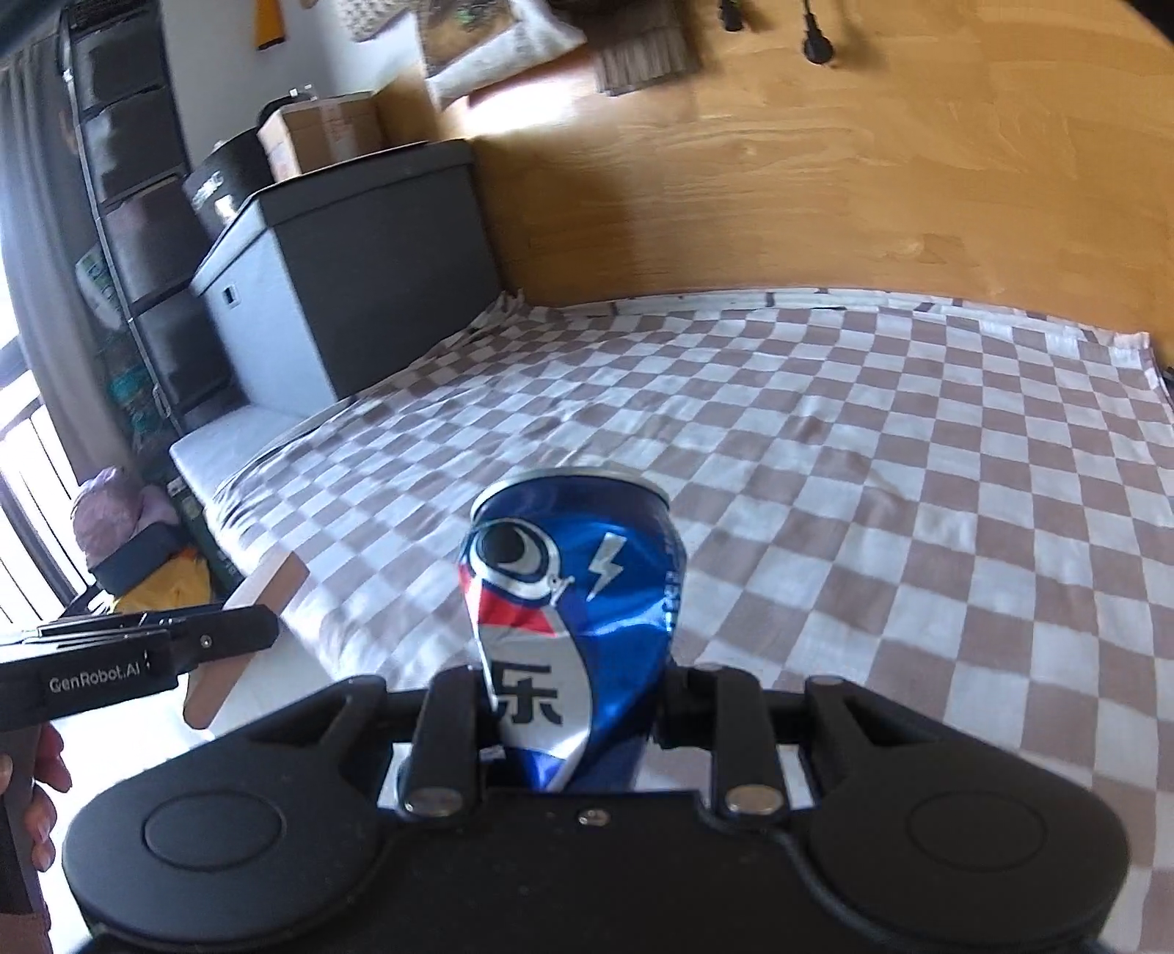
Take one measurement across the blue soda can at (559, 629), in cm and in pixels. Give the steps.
Real size ≈ 3.4 cm
Opposite edges: (469, 618), (672, 644)
Apparent size = √((672 - 469)² + (644 - 618)²) = 205 px
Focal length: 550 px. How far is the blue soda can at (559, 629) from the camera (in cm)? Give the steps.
Distance = focal length · real size / apparent size = 550 · 3.4 / 205 = 9.1 cm
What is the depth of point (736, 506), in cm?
34.5
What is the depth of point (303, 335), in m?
0.662
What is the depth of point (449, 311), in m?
0.805
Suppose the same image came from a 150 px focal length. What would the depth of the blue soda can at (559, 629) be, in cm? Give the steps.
Distance = focal length · real size / apparent size = 150 · 3.4 / 205 = 2.5 cm
